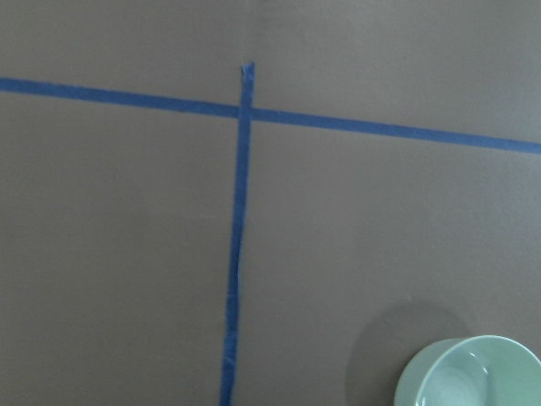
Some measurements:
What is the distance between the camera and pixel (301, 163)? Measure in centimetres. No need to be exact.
32cm or so.
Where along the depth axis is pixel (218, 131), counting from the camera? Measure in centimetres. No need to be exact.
About 31cm from the camera.
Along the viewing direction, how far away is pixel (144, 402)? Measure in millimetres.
Somewhere near 279mm.
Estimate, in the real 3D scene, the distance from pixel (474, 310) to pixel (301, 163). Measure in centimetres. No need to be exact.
Somewhere around 19cm.
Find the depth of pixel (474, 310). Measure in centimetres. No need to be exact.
Roughly 34cm.
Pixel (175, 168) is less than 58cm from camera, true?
yes
